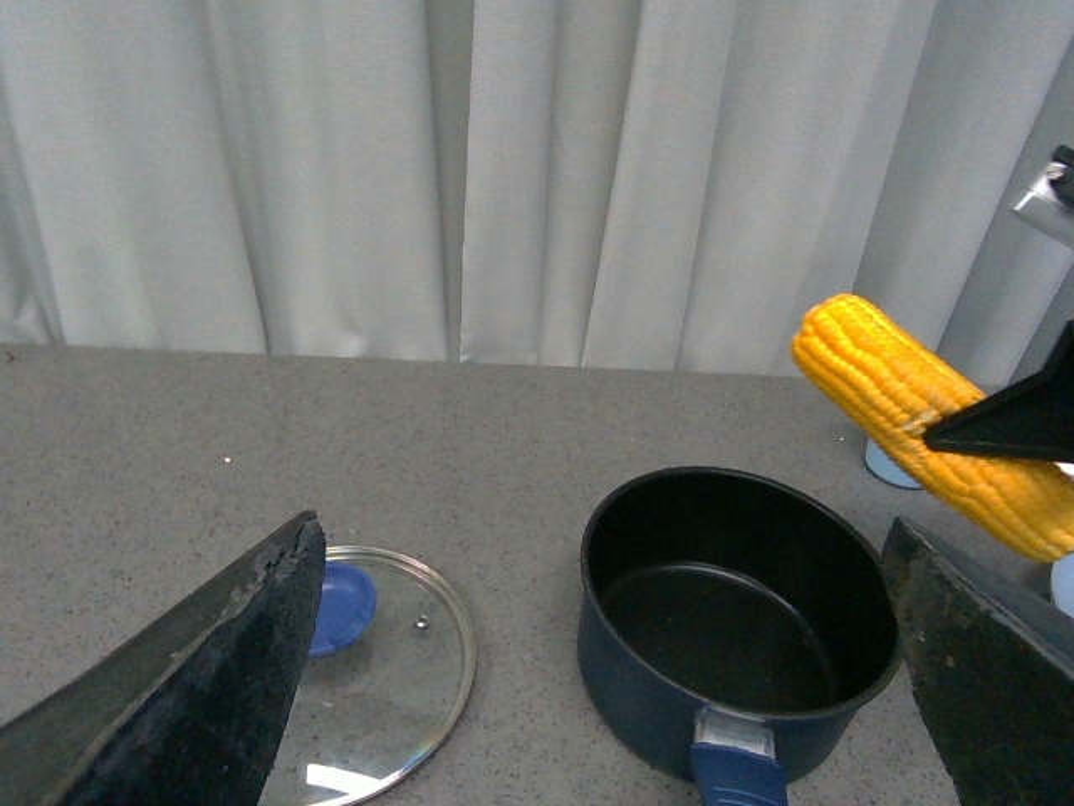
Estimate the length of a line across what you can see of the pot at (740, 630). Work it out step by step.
Physical span ≈ 16.0 cm
Opposite edges: (592, 514), (845, 724)
Span in the image = sqrt((845 - 592)^2 + (724 - 514)^2) = 329 px
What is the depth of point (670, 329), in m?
0.67
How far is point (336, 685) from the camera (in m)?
0.38
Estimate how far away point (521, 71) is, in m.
0.53
